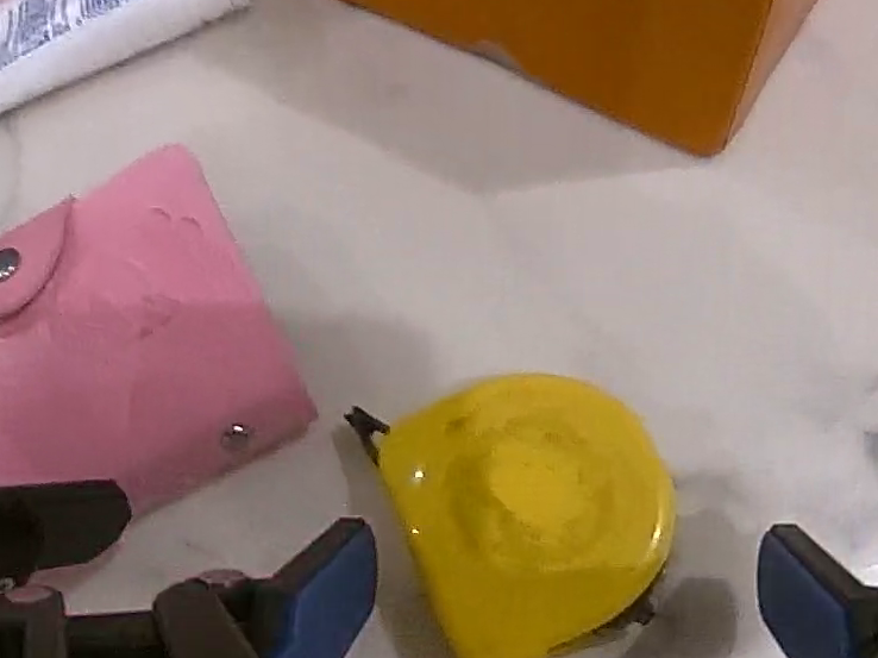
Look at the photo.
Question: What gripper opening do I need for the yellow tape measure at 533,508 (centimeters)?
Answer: That'd be about 4.6 cm.

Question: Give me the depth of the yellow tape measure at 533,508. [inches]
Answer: I'd estimate 5.9 in.

